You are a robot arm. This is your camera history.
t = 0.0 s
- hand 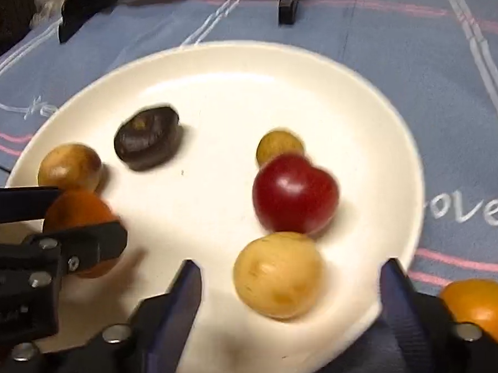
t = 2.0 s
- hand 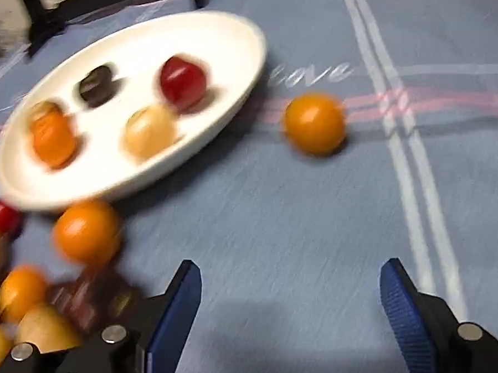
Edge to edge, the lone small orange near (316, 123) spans 3.8 centimeters.
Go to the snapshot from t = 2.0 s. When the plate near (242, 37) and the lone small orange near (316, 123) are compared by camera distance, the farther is the plate.
